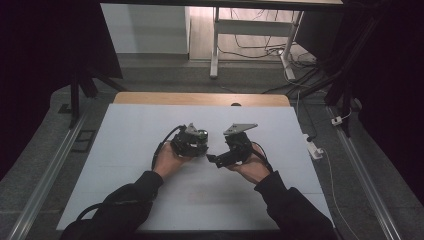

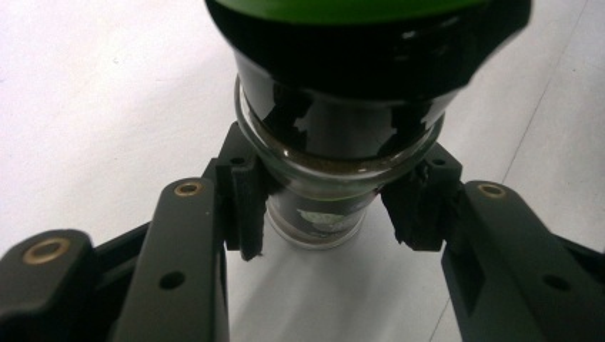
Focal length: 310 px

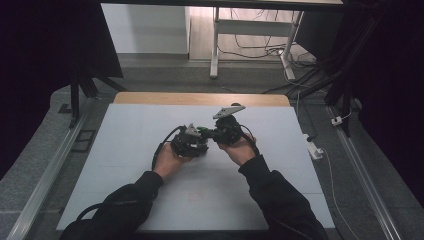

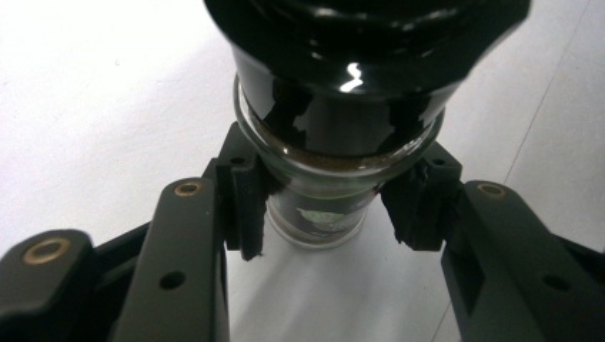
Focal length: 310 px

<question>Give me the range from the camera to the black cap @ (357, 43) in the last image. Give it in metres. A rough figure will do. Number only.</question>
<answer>0.03</answer>
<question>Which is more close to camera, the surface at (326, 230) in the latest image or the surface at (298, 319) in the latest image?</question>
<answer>surface at (326, 230) in the latest image</answer>
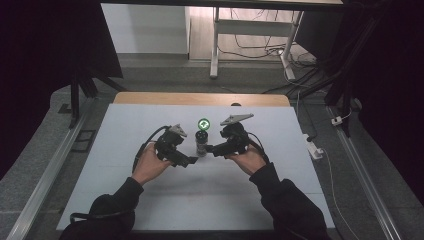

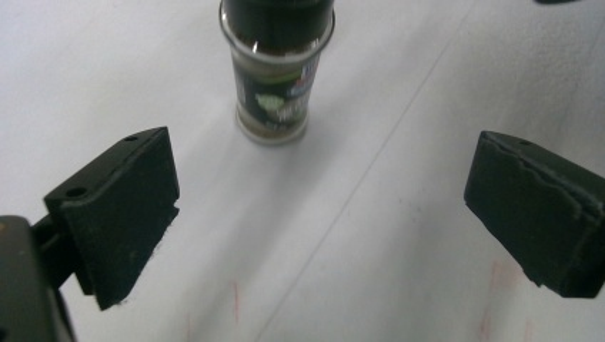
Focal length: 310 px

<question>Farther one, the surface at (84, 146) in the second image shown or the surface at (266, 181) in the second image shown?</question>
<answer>surface at (84, 146) in the second image shown</answer>
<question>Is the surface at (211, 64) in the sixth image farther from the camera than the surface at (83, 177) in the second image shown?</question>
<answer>Yep</answer>
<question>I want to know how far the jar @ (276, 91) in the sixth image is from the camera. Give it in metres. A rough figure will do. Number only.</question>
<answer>0.13</answer>
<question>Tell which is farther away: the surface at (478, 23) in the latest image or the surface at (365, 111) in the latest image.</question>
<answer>surface at (478, 23) in the latest image</answer>
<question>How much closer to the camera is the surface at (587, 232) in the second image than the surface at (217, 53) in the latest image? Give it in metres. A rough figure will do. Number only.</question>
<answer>0.07</answer>
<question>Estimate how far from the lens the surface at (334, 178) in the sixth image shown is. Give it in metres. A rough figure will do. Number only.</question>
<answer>0.18</answer>
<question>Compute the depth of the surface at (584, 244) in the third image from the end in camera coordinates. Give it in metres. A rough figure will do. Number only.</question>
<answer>0.13</answer>
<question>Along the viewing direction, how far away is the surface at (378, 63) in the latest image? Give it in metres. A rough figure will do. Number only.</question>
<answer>0.21</answer>
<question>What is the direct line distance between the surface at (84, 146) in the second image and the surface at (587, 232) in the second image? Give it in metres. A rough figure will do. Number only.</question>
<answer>0.22</answer>
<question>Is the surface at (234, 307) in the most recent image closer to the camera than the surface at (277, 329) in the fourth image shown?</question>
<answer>Nope</answer>
